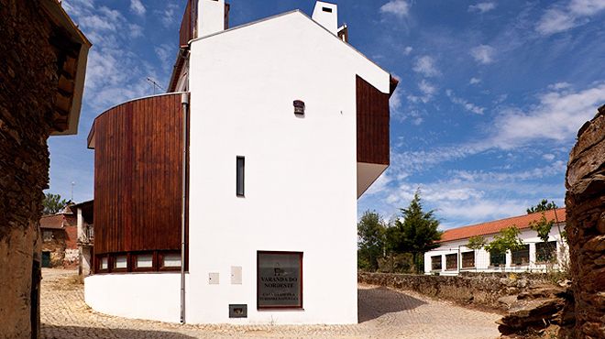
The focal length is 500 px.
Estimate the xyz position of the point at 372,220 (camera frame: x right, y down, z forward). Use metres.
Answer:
(6.00, 4.35, 43.12)

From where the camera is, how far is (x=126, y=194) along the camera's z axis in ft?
49.4

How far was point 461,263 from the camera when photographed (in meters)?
40.3

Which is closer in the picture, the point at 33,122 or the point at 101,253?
the point at 33,122

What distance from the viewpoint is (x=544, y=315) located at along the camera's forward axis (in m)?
8.64

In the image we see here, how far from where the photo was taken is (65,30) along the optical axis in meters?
7.09

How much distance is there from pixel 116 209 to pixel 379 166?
27.7 ft

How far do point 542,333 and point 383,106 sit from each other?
9.80m

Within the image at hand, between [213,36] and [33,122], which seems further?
[213,36]

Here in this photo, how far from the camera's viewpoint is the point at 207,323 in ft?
46.1

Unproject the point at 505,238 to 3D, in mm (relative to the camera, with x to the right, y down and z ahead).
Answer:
(13110, 4469, 32531)

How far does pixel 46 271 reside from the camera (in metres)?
32.4

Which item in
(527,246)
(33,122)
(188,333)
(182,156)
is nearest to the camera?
(33,122)

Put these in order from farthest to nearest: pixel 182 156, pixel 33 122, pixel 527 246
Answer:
pixel 527 246 → pixel 182 156 → pixel 33 122

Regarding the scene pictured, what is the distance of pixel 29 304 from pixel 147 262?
8.49 metres

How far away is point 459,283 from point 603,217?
1640 cm

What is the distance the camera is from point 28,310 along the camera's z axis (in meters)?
6.32

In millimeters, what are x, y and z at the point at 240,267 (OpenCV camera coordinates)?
(-1787, 2820, 14555)

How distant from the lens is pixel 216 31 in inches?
657

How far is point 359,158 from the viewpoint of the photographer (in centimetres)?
1628

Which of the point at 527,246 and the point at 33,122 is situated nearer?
the point at 33,122

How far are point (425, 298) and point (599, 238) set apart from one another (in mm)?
16776

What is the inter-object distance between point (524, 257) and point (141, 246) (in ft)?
91.6
